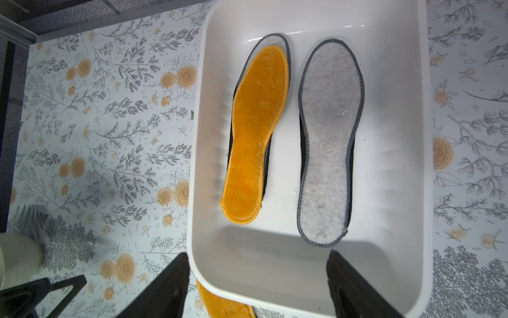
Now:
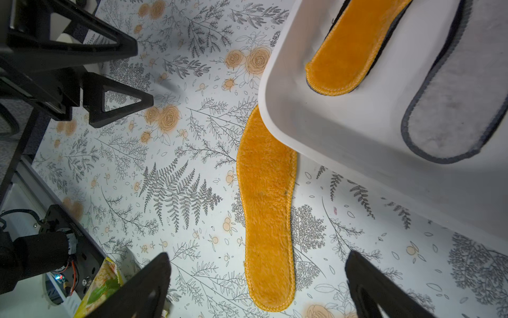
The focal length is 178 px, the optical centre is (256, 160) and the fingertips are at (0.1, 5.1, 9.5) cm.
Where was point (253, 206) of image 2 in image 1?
out of view
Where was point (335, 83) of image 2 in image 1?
[244, 214]
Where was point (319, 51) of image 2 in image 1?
[225, 189]
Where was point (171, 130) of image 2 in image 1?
[131, 278]
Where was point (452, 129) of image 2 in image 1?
[327, 222]
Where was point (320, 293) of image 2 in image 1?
out of view
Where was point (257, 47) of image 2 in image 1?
[180, 181]
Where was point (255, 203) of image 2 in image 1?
out of view
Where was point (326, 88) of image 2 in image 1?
[240, 218]
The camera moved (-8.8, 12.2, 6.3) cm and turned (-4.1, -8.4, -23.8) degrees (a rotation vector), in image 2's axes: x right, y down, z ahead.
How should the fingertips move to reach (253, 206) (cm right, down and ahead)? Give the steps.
In image 1: out of view, so can't triangulate
Depth ≈ 22.1 cm
Right of the camera ≈ -0.3 cm
Down from the camera ≈ 5.4 cm
From the fingertips = (right, down, depth) − fingertips = (-0.3, 5.4, 22.1) − (0.1, 5.1, 9.5) = (-0.4, 0.3, 12.6) cm
Would closing now pinch that exact spot? no
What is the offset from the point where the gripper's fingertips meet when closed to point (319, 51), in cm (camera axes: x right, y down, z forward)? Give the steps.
In image 1: (225, 189)
Lens distortion: small, but non-square pixels can throw off triangulation
Depth ≈ 19.7 cm
Right of the camera ≈ 7.0 cm
Down from the camera ≈ -11.2 cm
From the fingertips = (right, down, depth) − fingertips = (7.0, -11.2, 19.7) − (0.1, 5.1, 9.5) = (6.9, -16.3, 10.2) cm
Would closing now pinch that exact spot? no
